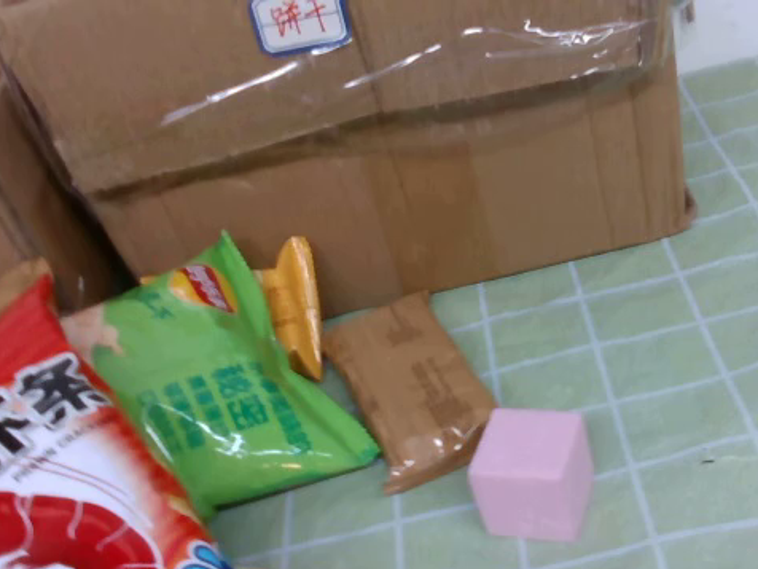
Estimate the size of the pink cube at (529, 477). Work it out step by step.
True span ~ 5.0 cm
Endpoints: (526, 537), (534, 410)
Span in pixels = sqrt((534 - 526)**2 + (537 - 410)**2) = 127 px
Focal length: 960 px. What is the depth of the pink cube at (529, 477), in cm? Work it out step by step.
Distance = focal length * true span / span in pixels = 960 * 5.0 / 127 = 37.8 cm
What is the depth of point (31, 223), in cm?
44.7
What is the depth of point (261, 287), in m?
0.475
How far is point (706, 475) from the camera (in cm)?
38.0
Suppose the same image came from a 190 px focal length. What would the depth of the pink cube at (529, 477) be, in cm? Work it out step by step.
Distance = focal length * true span / span in pixels = 190 * 5.0 / 127 = 7.5 cm
